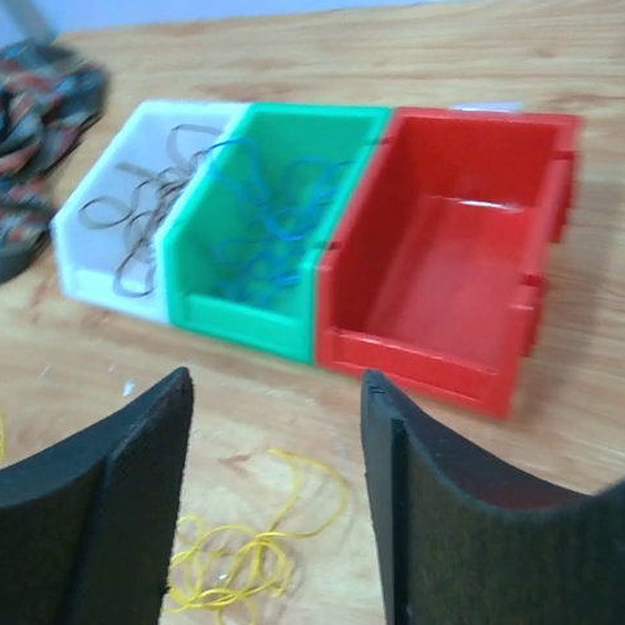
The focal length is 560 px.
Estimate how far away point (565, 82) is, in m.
0.454
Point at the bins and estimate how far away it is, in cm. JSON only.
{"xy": [241, 318], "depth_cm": 37.6}
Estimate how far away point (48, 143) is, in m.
0.618
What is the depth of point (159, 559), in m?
0.111
